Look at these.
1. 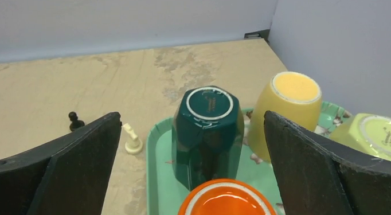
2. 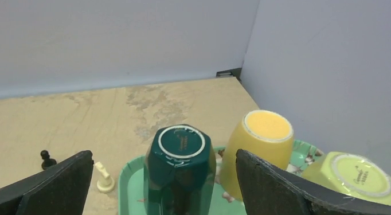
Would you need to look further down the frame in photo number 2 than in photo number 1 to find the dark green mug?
yes
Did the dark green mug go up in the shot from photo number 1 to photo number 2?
no
